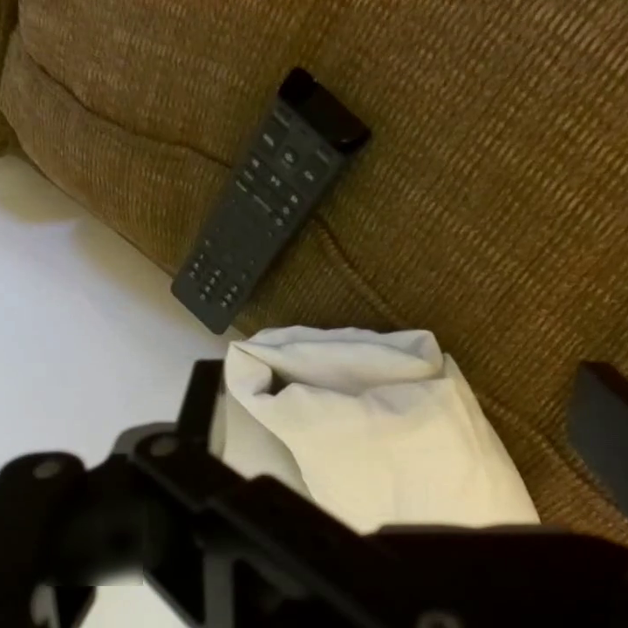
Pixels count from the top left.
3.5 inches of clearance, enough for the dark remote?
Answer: yes
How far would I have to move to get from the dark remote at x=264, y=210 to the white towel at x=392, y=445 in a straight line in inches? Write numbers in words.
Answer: five inches
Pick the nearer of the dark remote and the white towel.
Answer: the white towel
